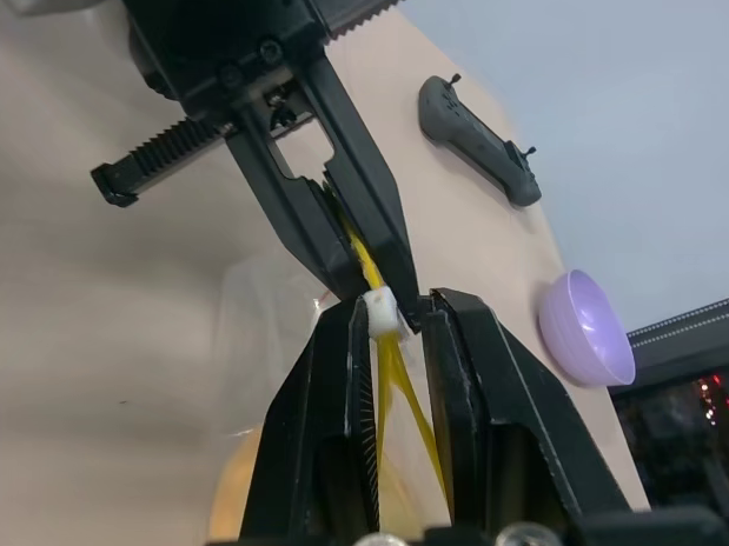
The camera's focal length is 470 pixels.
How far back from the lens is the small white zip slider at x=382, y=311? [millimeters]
94 millimeters
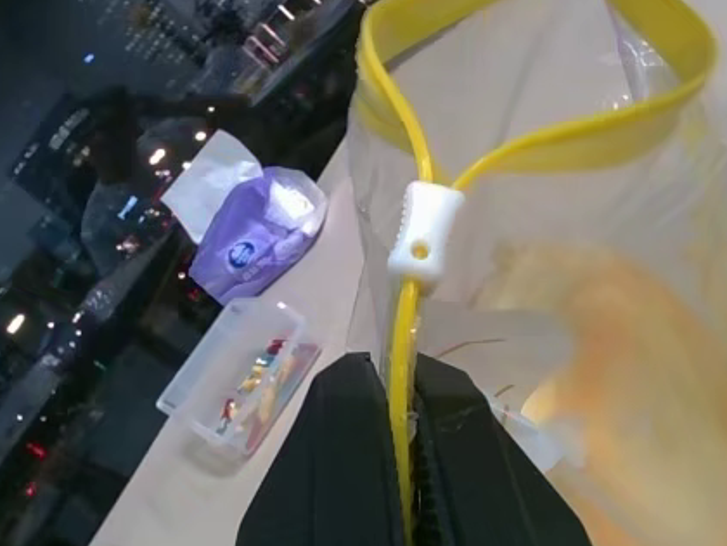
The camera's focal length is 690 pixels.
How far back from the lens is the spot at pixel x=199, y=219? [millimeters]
651 millimeters
